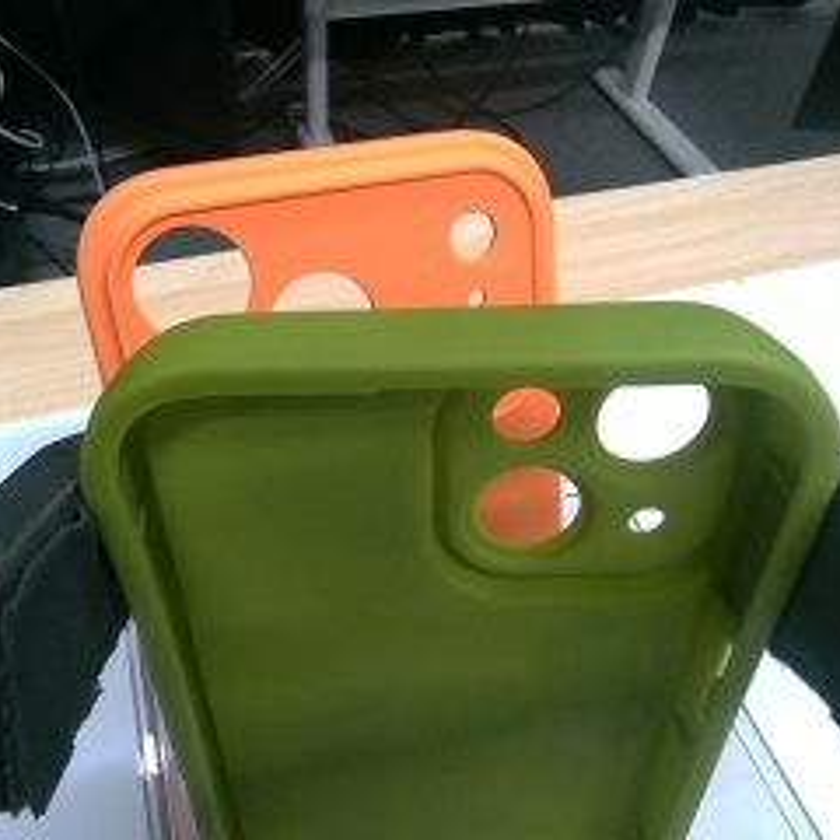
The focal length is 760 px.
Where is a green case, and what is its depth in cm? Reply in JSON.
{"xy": [435, 680], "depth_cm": 9.9}
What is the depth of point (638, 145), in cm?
165.8
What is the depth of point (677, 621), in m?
0.094
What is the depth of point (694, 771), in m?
0.100
